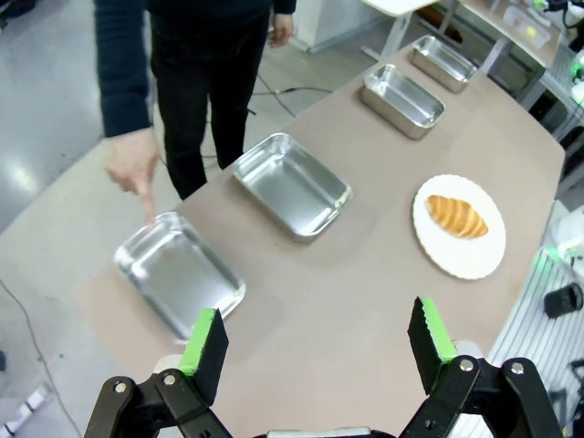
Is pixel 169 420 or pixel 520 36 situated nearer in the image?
pixel 169 420

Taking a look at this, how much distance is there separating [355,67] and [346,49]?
0.210m

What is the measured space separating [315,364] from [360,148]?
0.428m

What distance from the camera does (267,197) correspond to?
580mm

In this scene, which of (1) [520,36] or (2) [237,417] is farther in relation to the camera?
(1) [520,36]

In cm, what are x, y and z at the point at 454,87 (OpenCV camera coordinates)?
(44.0, -37.0, 76.9)

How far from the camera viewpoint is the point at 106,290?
0.480 metres

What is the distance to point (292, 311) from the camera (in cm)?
50.8

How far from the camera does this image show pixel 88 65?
1.907 metres

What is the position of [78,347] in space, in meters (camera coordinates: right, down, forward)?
(-0.954, 0.552, 1.194)

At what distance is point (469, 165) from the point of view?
2.244ft

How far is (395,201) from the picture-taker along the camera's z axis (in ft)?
2.021

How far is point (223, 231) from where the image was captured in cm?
54.9

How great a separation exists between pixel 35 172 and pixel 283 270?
1.843m

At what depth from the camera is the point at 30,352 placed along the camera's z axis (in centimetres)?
112.6

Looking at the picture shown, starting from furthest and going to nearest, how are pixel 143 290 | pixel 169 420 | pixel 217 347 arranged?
pixel 143 290 > pixel 217 347 > pixel 169 420

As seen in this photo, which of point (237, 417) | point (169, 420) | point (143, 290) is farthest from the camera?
point (143, 290)

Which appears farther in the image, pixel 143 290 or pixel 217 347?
pixel 143 290

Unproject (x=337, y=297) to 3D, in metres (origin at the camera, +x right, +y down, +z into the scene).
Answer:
(0.073, 0.120, 0.525)

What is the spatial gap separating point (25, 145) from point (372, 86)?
2.104 m

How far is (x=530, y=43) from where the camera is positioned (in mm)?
1253

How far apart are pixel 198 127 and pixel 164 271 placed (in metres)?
0.659

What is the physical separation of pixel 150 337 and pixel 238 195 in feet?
0.933
